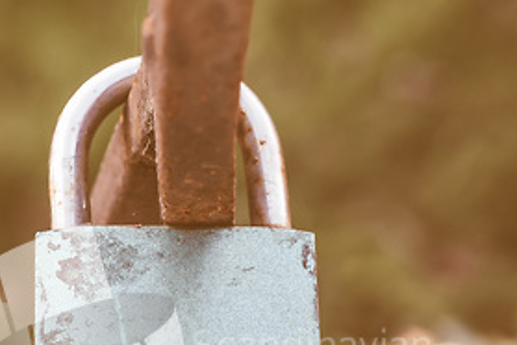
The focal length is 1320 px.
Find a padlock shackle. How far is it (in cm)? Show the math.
Location: (115, 95)
Endpoints: (52, 138), (282, 164)
Apparent span = √((282 − 52)² + (164 − 138)²) = 231 px
Real span ≈ 3.3 cm
Depth = focal length × real span ÷ apparent span = 1320 × 3.3 ÷ 231 = 18.9 cm
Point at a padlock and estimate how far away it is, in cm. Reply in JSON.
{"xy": [173, 325], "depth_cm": 17.5}
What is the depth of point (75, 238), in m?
0.180
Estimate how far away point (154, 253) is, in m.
0.177
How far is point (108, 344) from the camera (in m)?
0.175
